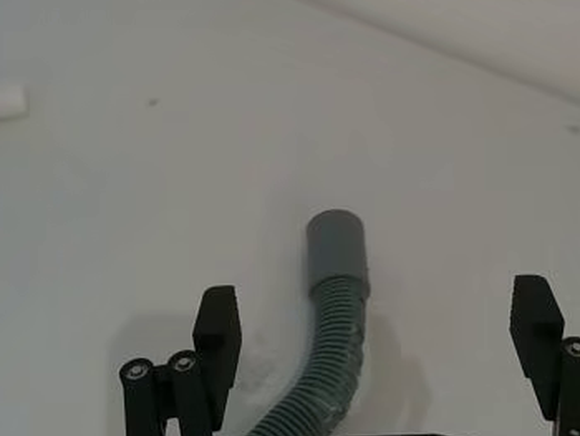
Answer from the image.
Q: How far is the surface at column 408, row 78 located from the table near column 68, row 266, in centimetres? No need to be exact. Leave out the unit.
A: 24
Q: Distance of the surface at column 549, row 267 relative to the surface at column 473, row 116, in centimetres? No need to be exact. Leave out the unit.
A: 12
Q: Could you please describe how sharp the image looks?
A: The image looks somewhat soft and slightly grainy.
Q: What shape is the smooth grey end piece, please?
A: Roughly cylindrical
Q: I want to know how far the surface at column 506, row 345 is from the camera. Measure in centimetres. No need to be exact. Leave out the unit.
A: 30
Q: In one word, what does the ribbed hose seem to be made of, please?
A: Plastic
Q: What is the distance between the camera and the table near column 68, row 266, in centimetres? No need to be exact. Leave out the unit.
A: 29
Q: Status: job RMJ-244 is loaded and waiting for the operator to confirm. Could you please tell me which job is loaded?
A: RMJ-244
